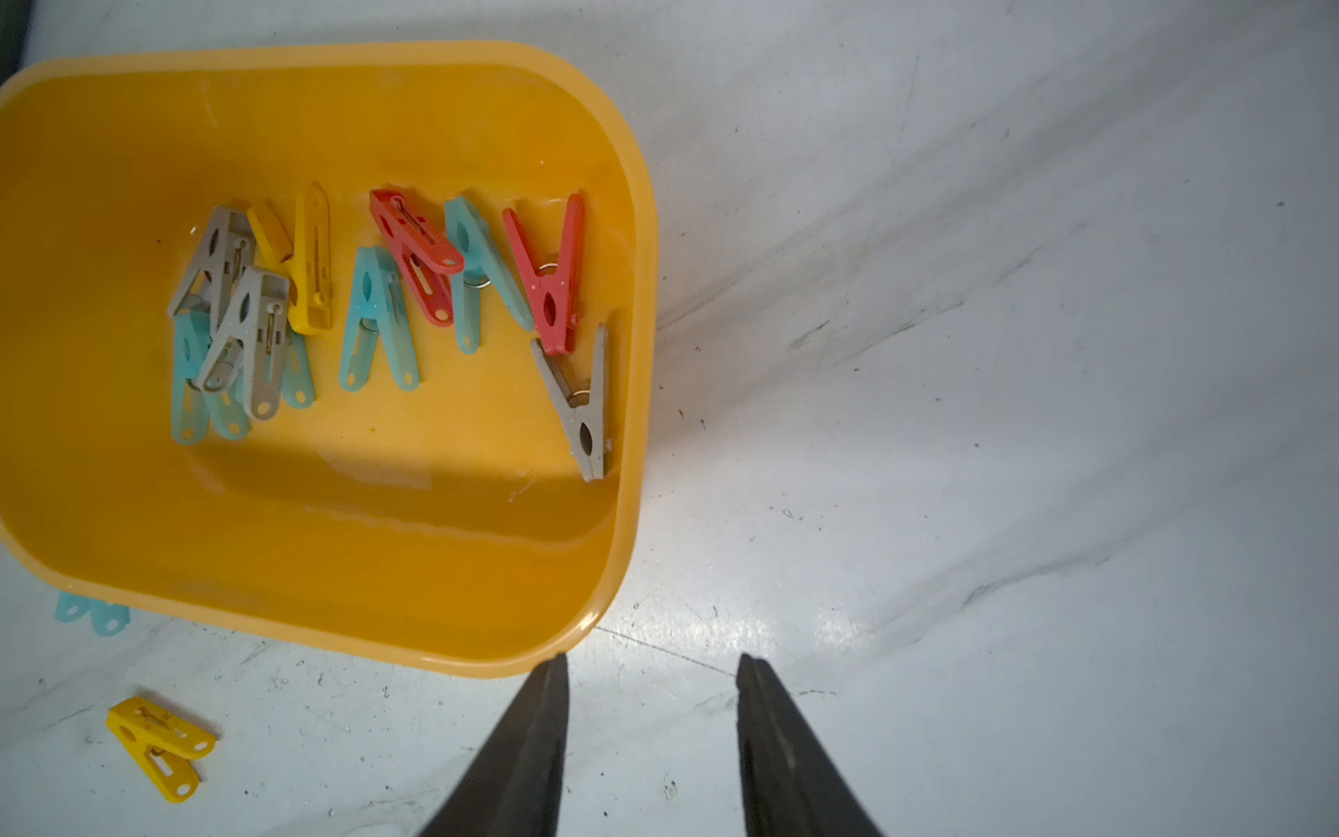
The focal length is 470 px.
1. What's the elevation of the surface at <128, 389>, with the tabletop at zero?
Approximately 2.5 cm.
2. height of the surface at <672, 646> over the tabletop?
Approximately 0.0 cm.
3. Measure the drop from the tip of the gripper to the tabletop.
Approximately 9.5 cm.
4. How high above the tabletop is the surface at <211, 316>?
Approximately 1.9 cm.
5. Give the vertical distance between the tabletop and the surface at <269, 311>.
Approximately 2.1 cm.
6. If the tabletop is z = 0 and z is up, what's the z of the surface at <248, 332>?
Approximately 2.5 cm.
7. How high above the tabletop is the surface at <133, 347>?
Approximately 2.3 cm.
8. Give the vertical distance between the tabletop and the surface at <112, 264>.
Approximately 3.4 cm.
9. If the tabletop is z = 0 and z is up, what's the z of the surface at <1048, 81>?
Approximately 0.0 cm.
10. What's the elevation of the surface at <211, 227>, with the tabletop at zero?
Approximately 1.9 cm.
